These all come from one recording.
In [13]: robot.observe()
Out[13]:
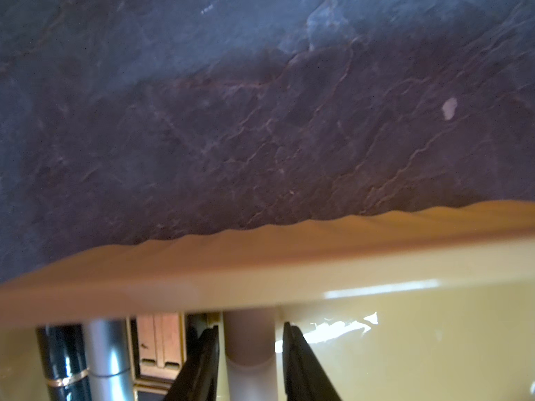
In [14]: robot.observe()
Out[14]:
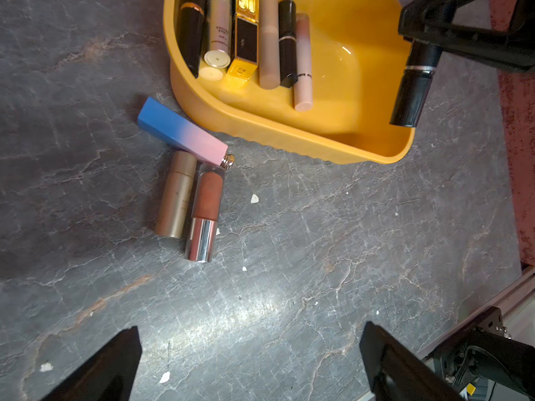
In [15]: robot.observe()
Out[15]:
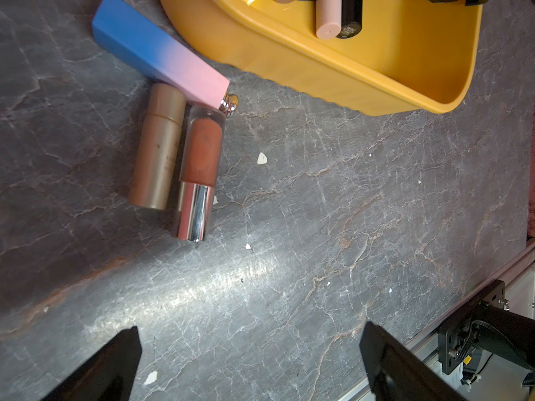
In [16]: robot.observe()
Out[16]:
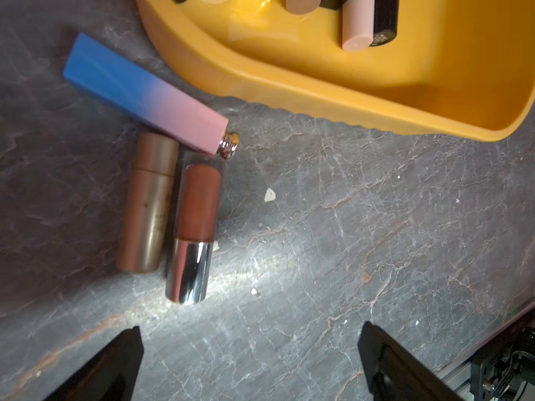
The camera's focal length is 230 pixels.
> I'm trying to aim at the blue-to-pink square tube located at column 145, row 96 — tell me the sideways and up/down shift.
4.8 cm left / 8.2 cm up
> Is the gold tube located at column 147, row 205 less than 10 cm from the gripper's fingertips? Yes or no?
yes
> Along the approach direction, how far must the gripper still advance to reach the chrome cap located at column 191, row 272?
about 3.4 cm
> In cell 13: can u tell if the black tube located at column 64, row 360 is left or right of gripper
left
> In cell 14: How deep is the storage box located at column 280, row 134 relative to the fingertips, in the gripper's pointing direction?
about 11.6 cm
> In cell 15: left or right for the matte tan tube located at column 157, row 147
left
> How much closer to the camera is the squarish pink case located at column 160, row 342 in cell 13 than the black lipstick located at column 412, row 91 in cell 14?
9.6 cm
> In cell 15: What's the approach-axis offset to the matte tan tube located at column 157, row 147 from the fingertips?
about 6.5 cm
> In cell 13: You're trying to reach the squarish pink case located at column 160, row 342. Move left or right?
left
